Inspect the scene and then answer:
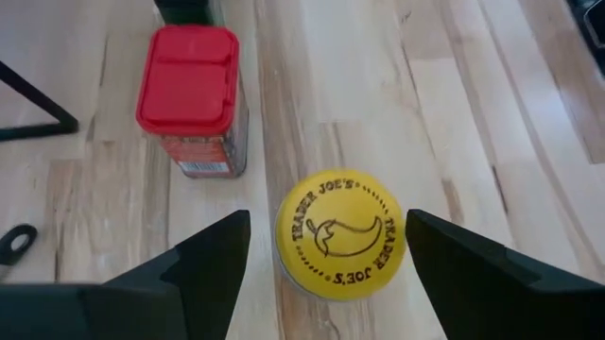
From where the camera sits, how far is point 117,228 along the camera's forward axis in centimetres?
21.0

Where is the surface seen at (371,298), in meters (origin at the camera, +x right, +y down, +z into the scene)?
(0.046, 0.086, 0.208)

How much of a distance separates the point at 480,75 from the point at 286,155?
0.195m

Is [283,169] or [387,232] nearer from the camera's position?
[387,232]

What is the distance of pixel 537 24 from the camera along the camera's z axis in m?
0.305

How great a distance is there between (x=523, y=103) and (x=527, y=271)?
270 millimetres

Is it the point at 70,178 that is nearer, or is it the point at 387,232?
the point at 387,232

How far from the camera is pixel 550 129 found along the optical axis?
0.265 m

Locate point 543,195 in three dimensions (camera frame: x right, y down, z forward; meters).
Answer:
(0.192, 0.018, 0.244)

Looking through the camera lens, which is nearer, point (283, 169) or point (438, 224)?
point (438, 224)

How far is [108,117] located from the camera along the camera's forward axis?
236 millimetres

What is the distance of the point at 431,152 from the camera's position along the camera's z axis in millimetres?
249

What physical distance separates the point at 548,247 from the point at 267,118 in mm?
239

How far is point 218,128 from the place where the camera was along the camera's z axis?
0.505ft

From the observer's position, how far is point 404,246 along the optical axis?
0.381 ft

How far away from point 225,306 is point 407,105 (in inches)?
9.07

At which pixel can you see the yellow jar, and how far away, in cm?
(341,234), 11.2 cm

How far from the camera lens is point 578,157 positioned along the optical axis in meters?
0.258
